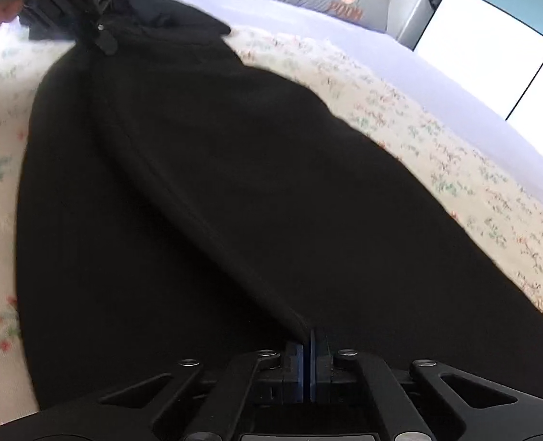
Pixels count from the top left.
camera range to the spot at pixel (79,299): 0.126 m.
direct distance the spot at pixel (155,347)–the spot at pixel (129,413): 0.064 m.
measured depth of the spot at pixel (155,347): 0.123 m.
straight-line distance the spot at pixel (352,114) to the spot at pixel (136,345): 0.366 m.
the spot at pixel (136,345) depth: 0.121 m.
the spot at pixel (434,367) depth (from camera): 0.078 m.
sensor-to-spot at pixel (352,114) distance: 0.409 m.
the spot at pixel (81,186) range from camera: 0.165 m.
